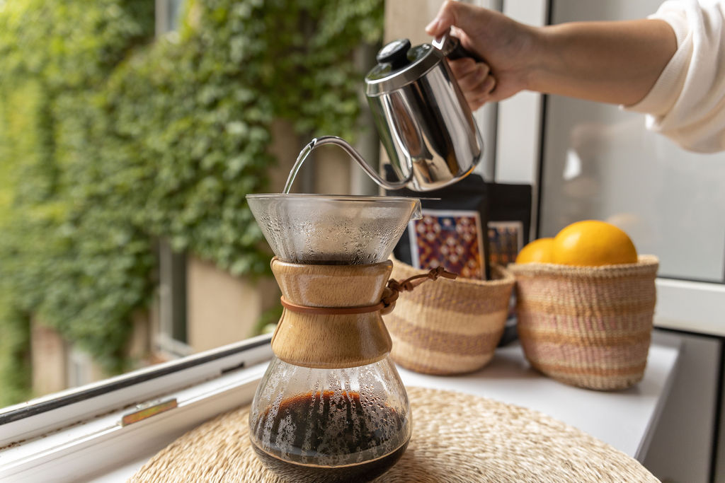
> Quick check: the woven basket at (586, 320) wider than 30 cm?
No
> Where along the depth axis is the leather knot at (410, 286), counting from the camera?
It's 47.6 cm away.
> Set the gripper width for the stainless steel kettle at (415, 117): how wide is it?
About 10.9 cm across.
